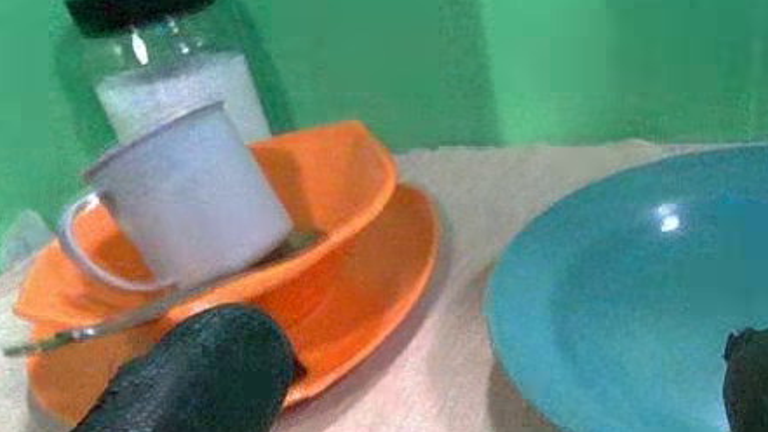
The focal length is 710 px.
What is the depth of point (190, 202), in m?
0.312
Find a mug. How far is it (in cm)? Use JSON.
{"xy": [185, 190], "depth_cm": 31.1}
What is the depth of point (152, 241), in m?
0.316
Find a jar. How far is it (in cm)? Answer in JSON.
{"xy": [162, 53], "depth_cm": 43.8}
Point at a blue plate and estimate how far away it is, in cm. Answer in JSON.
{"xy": [619, 297], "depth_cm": 29.3}
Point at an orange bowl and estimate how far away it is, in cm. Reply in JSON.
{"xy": [331, 173], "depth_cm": 37.1}
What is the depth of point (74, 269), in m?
0.322
